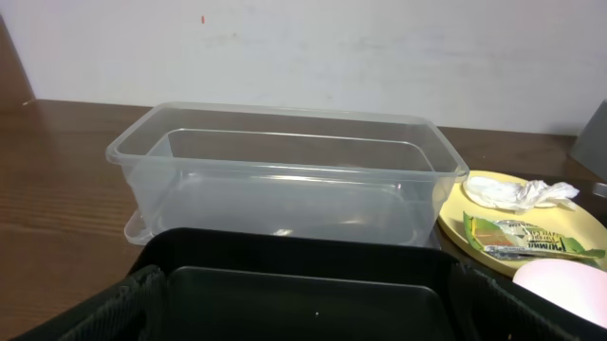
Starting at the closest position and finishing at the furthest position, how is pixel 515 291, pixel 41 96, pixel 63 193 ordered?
1. pixel 515 291
2. pixel 63 193
3. pixel 41 96

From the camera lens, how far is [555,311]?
0.06 meters

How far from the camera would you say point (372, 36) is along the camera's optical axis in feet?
1.74

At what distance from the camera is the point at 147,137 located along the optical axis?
0.33 m

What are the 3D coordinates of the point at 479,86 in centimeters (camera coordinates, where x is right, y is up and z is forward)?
(32.6, 15.9, 57.5)

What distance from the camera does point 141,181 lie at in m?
0.28

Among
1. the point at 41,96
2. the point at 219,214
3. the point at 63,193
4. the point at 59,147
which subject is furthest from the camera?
the point at 41,96

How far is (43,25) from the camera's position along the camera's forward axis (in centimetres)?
53.1

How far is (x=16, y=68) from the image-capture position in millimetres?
565

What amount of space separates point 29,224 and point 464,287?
0.42 metres

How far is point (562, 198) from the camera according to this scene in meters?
0.37

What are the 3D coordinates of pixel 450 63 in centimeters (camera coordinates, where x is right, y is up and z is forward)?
(26.1, 19.4, 55.4)

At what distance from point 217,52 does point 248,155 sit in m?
0.26

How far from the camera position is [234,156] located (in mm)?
393

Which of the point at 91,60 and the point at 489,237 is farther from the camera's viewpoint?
the point at 91,60

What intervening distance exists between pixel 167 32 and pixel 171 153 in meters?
0.28

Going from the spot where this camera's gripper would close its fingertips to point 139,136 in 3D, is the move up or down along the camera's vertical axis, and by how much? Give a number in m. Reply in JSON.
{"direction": "up", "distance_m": 0.069}

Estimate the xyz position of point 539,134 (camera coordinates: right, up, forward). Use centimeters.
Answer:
(46.1, 7.1, 60.2)

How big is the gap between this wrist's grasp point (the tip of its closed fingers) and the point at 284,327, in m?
0.17

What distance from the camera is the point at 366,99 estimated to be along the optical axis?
59.4 centimetres

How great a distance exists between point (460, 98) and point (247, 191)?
0.49 metres

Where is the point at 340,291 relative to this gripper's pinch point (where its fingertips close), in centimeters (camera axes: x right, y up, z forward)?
(3.1, -7.4, 17.9)

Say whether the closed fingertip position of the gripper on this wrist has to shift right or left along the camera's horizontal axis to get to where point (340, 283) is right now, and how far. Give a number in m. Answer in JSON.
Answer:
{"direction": "right", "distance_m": 0.032}

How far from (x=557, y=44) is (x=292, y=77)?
46.8cm

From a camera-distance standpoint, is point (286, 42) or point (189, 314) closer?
point (189, 314)

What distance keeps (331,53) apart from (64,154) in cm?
45.1

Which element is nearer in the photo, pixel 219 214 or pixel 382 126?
pixel 219 214
